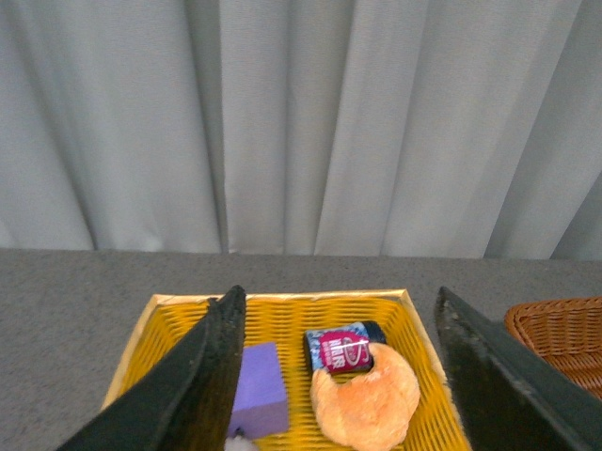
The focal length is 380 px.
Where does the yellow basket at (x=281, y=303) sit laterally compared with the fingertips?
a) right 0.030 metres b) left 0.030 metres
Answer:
b) left 0.030 metres
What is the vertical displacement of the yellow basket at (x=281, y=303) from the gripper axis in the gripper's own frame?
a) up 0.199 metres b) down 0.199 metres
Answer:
b) down 0.199 metres
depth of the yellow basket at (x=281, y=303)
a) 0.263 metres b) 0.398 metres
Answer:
b) 0.398 metres
